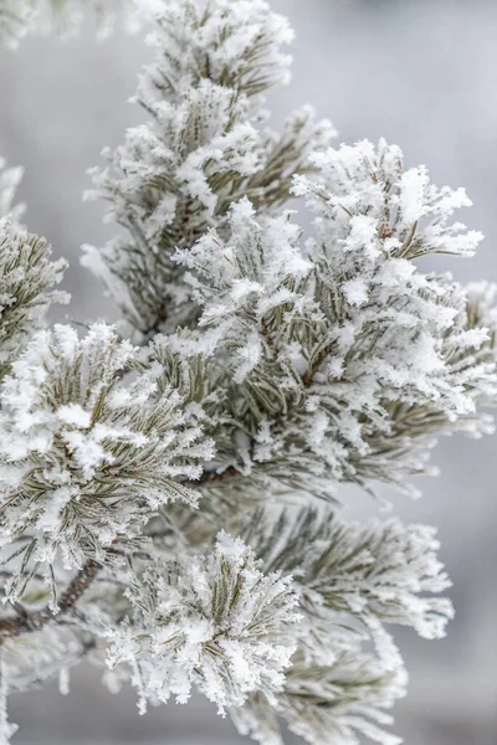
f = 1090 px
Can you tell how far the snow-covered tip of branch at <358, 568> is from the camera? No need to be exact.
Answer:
19 inches
